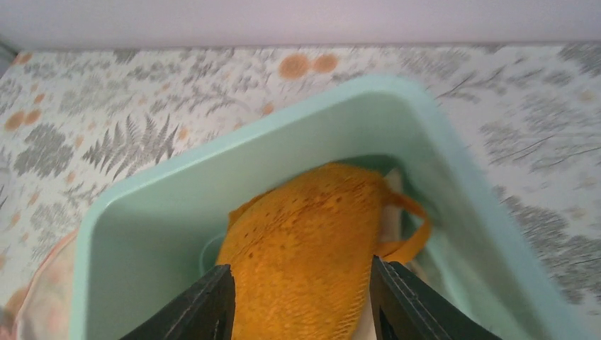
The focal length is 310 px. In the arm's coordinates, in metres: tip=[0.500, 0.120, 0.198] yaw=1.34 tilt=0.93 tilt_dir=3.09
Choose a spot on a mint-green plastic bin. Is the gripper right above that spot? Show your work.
Mint-green plastic bin: pixel (155, 219)
Spot straight below the gripper: (342, 297)
Gap right in the picture: about -0.124 m
Gap up in the picture: about 0.051 m
Picture right, in the arm's axes = (cos(yaw), sin(yaw)) = (cos(1.34), sin(1.34)) = (0.229, 0.973)
Picture up, in the arm's axes = (-sin(yaw), cos(yaw)) = (-0.973, 0.229)
Move = gap right * picture right + gap up * picture up = -0.124 * (0.229, 0.973) + 0.051 * (-0.973, 0.229) = (-0.078, -0.109) m
New position = tip + move = (0.500, 0.120) + (-0.078, -0.109) = (0.422, 0.011) m
Distance to move = sqrt((-0.078)^2 + (-0.109)^2) = 0.134 m
Lined up (within 0.02 m)? 0.134 >= 0.02, so no
